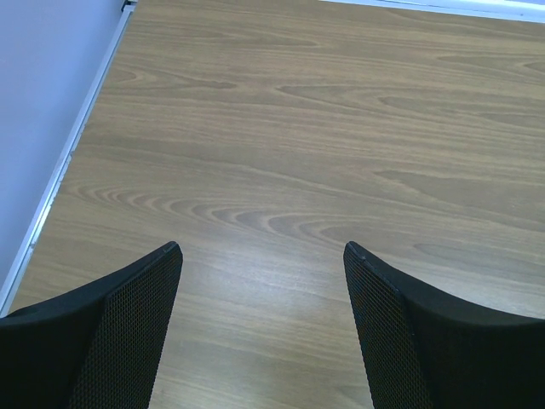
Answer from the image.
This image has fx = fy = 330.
3D distance between the surface at (338, 299) and the surface at (153, 68): 36.6 centimetres.
further back: the surface at (77, 218) or the surface at (338, 299): The surface at (77, 218).
the surface at (268, 88) distance from lens: 40.9 centimetres.
more distant: the surface at (476, 174) or the surface at (153, 68): The surface at (153, 68).
